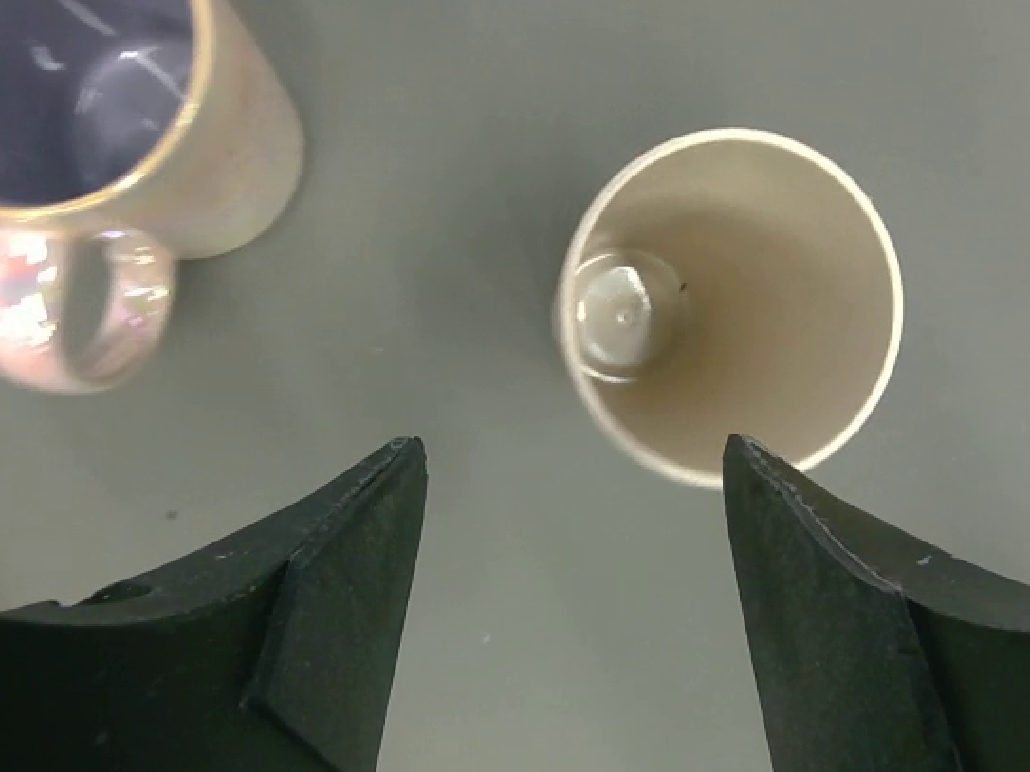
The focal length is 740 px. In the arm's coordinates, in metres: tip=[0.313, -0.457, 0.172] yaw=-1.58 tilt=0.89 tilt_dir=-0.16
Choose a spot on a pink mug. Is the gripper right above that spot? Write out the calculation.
Pink mug: at (122, 112)
Going straight down, the gripper lands at: (509, 409)
Error right in the image ≈ -0.143 m
Error up in the image ≈ 0.112 m
Image right, in the arm's axes = (cos(yaw), sin(yaw)) = (cos(-1.58), sin(-1.58)) = (-0.009, -1.000)
Image up, in the arm's axes = (-sin(yaw), cos(yaw)) = (1.000, -0.009)
Move = error right * image right + error up * image up = -0.143 * (-0.009, -1.000) + 0.112 * (1.000, -0.009) = (0.113, 0.142) m
Target = tip + move = (0.313, -0.457) + (0.113, 0.142) = (0.426, -0.315) m
Distance to move = sqrt(0.113^2 + 0.142^2) = 0.181 m
Lined up (within 0.02 m)? 0.181 >= 0.02, so no
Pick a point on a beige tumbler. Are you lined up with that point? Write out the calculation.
Beige tumbler: at (731, 300)
Going straight down, the gripper lands at: (509, 409)
Error right in the image ≈ 0.077 m
Error up in the image ≈ 0.041 m
Image right, in the arm's axes = (cos(yaw), sin(yaw)) = (cos(-1.58), sin(-1.58)) = (-0.009, -1.000)
Image up, in the arm's axes = (-sin(yaw), cos(yaw)) = (1.000, -0.009)
Move = error right * image right + error up * image up = 0.077 * (-0.009, -1.000) + 0.041 * (1.000, -0.009) = (0.040, -0.077) m
Target = tip + move = (0.313, -0.457) + (0.040, -0.077) = (0.353, -0.534) m
Distance to move = sqrt(0.040^2 + (-0.077)^2) = 0.087 m
Lined up (within 0.02 m)? 0.087 >= 0.02, so no
